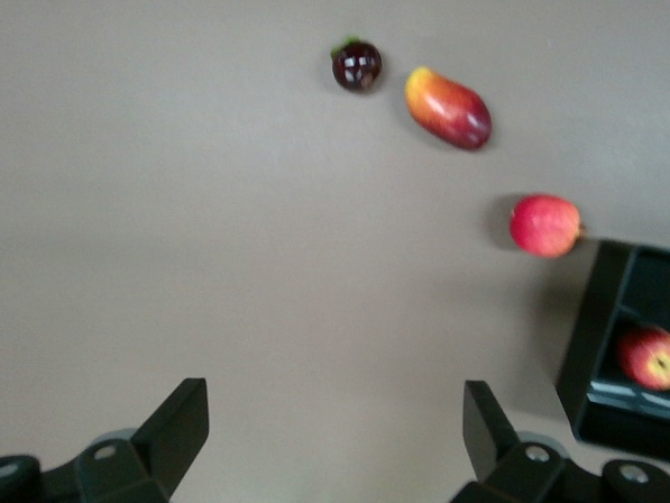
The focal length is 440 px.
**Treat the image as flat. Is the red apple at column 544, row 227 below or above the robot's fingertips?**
above

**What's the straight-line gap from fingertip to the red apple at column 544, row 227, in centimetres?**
40.6 centimetres

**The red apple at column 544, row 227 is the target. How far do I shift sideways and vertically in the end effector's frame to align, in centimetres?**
right 21.9 centimetres, up 4.5 centimetres

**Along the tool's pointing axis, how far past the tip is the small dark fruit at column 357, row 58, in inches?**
14.6 inches

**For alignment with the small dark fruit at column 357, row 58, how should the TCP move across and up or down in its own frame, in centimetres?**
right 0.3 centimetres, up 24.3 centimetres

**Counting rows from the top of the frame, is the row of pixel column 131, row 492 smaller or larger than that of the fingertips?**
larger

